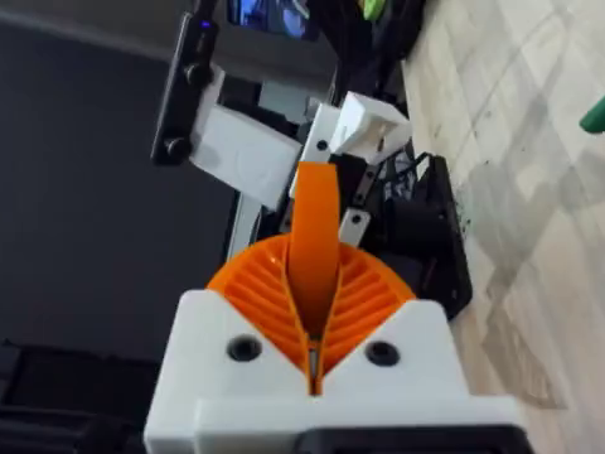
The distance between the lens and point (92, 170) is 2492 mm.
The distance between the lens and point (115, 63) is 3002 mm.
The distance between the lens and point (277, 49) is 3210 mm.
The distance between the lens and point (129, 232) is 2336 mm.
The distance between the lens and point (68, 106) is 2707 mm.
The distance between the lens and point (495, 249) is 413 mm.
